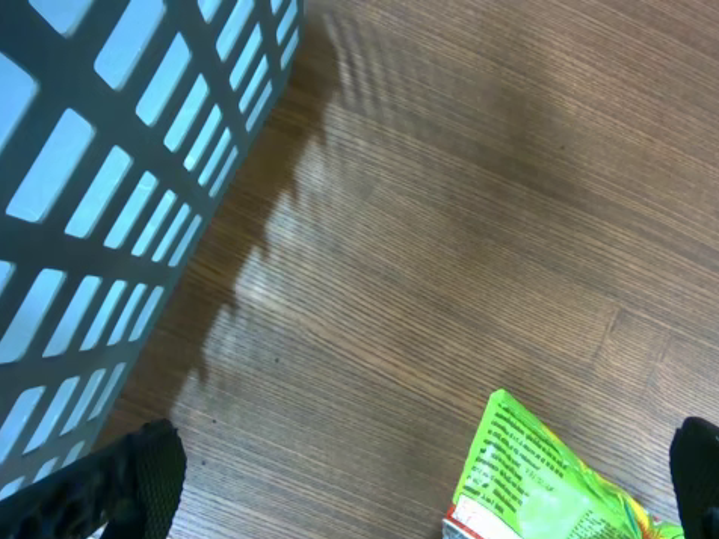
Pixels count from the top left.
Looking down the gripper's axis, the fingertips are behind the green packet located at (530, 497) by 10.4 cm.
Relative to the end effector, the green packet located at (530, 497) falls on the right.
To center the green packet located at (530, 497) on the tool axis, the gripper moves 5.2 cm right and 14.1 cm down.
